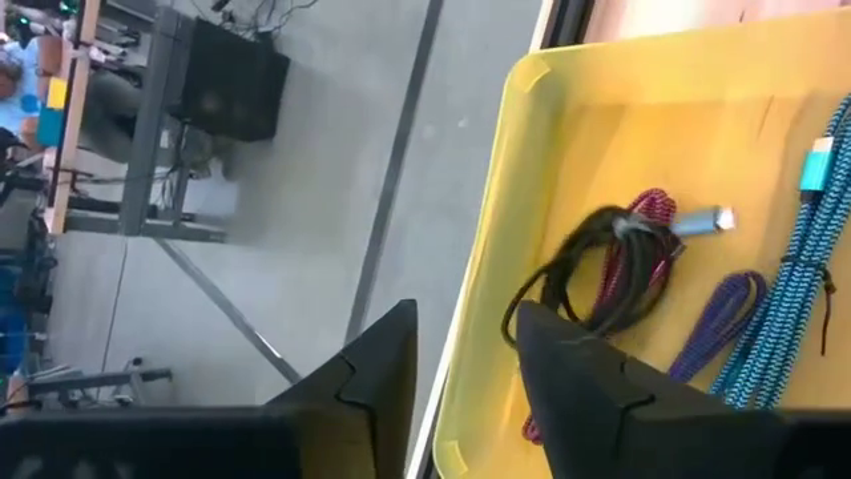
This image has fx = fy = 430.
How far do the arm's fingertips sit from the yellow bin at [689, 112] (centimetres)? Roughly is fine. Digits only.
23
